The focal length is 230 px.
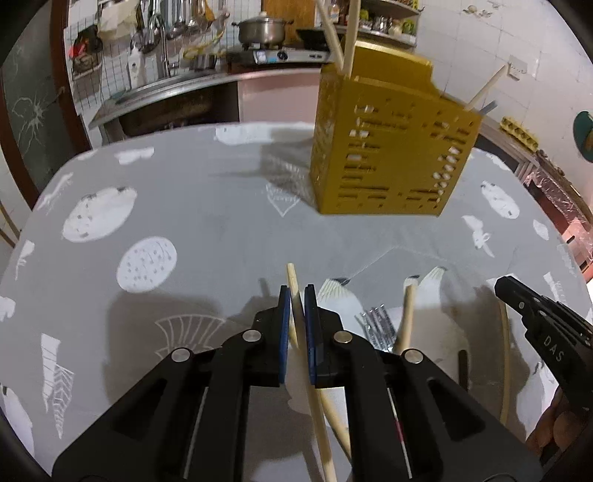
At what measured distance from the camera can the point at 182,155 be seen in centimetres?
26.9

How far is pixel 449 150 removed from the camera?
0.547ft

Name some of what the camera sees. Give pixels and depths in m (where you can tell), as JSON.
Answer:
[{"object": "fork", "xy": [374, 326], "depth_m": 0.144}, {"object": "yellow perforated utensil holder", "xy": [389, 148], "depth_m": 0.165}, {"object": "pot", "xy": [261, 31]}, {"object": "wooden chopstick", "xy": [292, 281]}]

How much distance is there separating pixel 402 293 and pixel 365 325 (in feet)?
0.139

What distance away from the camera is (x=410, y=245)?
194 millimetres

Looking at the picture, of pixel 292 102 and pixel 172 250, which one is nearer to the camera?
pixel 172 250

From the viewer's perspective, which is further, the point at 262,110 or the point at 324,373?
the point at 262,110

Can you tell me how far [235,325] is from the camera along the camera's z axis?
0.458 ft

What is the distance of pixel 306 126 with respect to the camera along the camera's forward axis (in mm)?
327

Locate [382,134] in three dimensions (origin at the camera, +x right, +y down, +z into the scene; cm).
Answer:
(6.6, -7.9, 15.6)

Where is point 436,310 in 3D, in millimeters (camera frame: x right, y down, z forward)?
(112, 59, 151)

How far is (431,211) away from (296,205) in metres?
0.152

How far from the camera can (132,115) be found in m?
0.631

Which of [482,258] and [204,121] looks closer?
[482,258]

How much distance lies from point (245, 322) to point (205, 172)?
0.589ft

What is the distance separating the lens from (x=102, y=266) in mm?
152

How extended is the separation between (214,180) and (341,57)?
0.589 feet

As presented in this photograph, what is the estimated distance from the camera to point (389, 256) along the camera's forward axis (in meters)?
0.185
